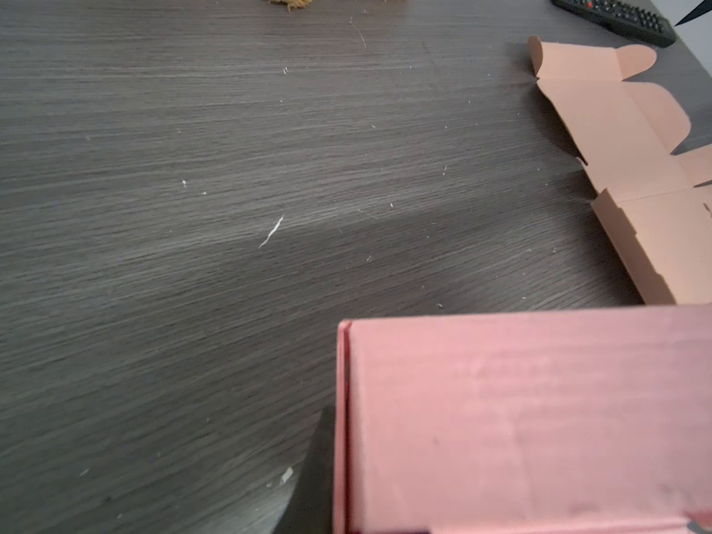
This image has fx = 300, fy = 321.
Given the spot at (6,249) and the spot at (546,161), the farther one from the lens is the spot at (546,161).
Along the camera's viewing axis, the spot at (202,293) is 15.5 cm out.
The spot at (465,64) has a depth from the camera of 28.1 cm.
From the lens, the spot at (82,463) is about 12.3 cm away.
The range from the camera to the spot at (378,434) is 6.0 cm.
The depth of the spot at (243,208) is 17.5 cm.
The direct distance between the spot at (546,161) and the spot at (82,463) works out to 35.9 cm.
